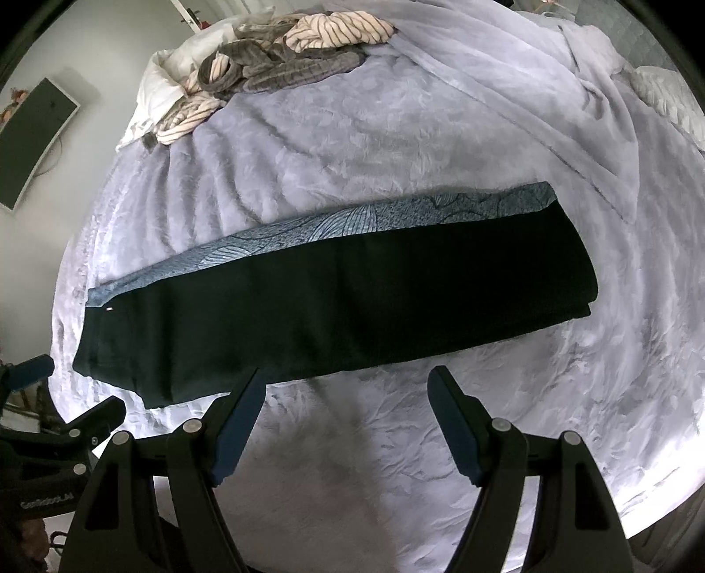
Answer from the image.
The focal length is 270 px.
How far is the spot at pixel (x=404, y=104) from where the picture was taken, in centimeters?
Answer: 33.6 centimeters
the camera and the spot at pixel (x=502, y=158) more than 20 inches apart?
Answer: no
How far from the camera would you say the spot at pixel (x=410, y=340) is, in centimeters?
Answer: 23.6 centimeters
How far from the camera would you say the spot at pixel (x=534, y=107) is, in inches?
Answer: 10.0 inches
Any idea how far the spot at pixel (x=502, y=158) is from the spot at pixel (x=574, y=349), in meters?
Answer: 0.243 meters
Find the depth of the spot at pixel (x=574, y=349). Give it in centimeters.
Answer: 20.0 centimeters
